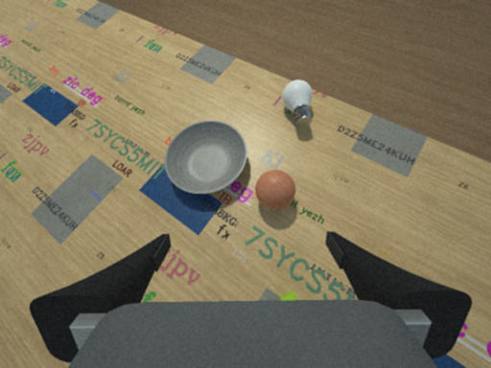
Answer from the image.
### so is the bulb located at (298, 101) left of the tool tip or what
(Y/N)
N.

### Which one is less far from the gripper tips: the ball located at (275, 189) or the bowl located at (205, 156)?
ball

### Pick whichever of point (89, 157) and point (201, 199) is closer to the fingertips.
point (201, 199)

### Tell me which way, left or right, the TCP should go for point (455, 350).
right

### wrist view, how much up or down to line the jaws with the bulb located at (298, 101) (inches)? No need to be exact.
up: 3

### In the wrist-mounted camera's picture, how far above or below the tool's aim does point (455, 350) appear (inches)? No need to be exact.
down: 7

